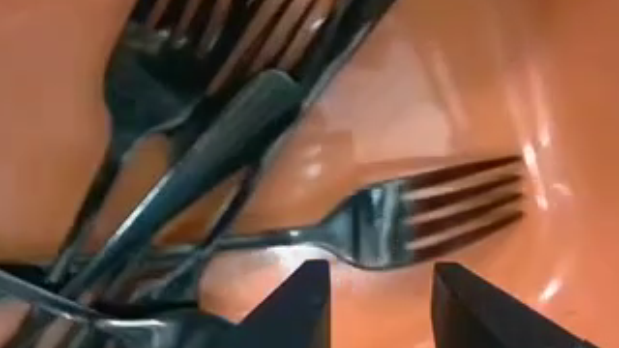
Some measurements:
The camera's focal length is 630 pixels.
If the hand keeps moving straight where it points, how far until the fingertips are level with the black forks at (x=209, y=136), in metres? 0.065 m
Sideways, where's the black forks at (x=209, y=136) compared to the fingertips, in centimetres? 4.2 cm left
